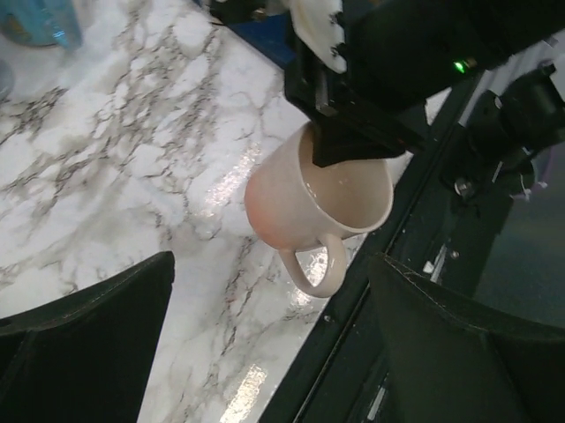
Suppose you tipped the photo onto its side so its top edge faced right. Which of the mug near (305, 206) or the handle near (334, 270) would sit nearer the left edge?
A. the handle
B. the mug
A.

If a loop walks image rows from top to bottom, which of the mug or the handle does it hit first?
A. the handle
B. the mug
B.

